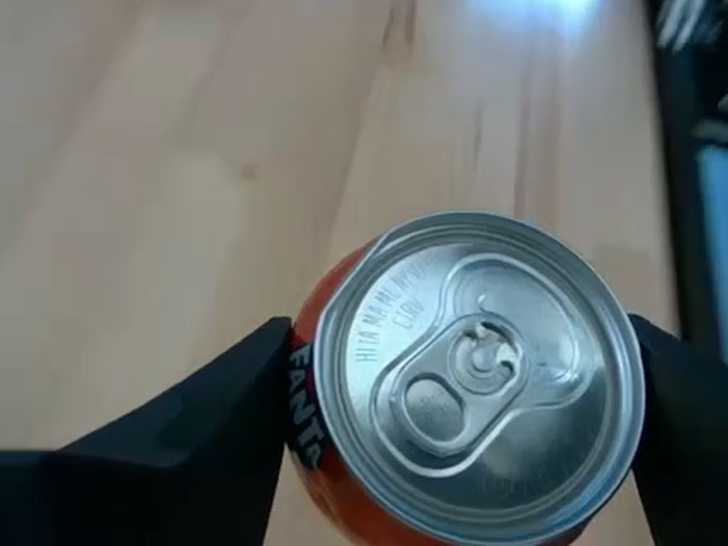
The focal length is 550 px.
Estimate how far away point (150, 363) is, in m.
0.24
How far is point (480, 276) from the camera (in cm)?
9.0
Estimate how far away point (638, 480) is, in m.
0.09
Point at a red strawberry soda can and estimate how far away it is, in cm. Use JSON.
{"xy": [461, 380], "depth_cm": 8.3}
